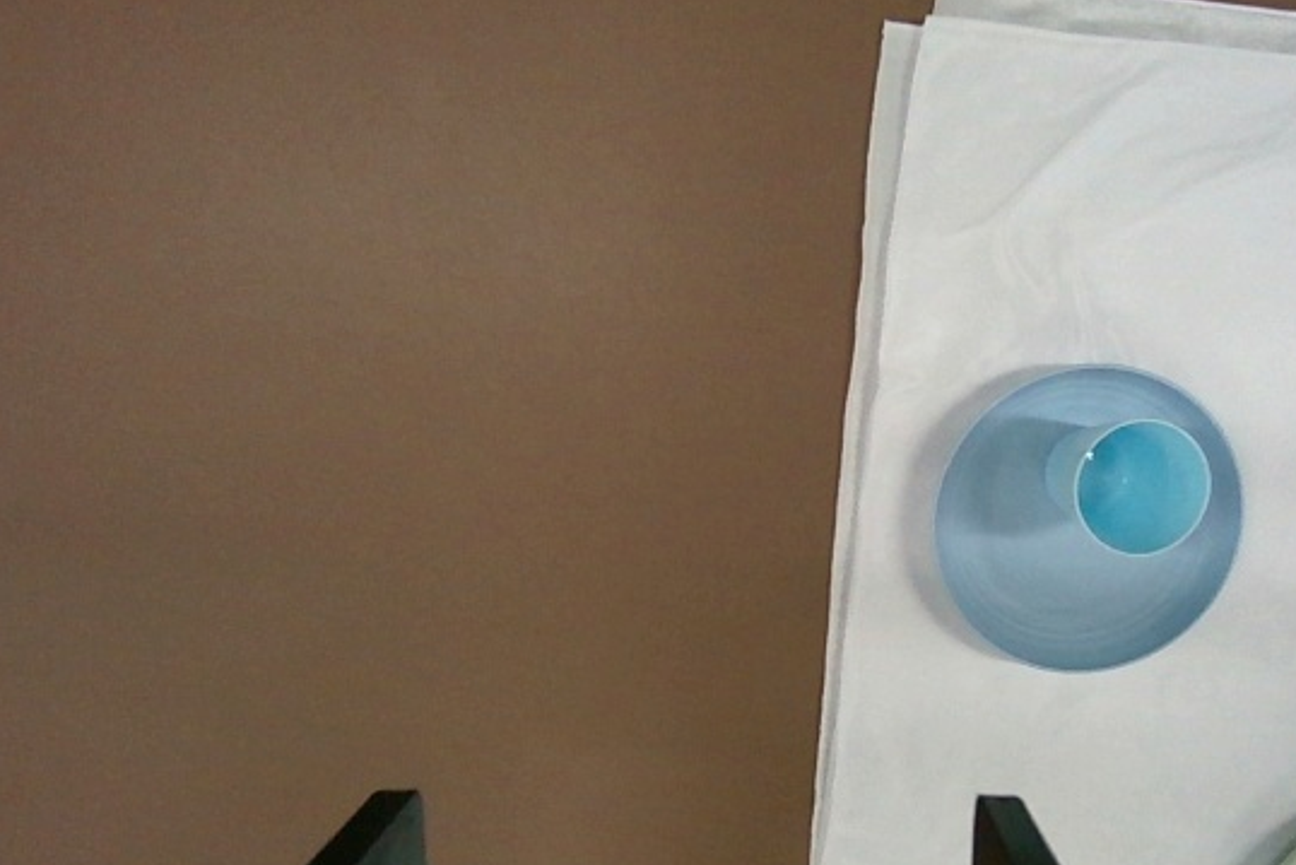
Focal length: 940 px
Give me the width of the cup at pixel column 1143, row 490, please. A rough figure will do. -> The cup at pixel column 1143, row 490: about 9 cm.
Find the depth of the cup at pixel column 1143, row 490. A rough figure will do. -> Around 56 cm.
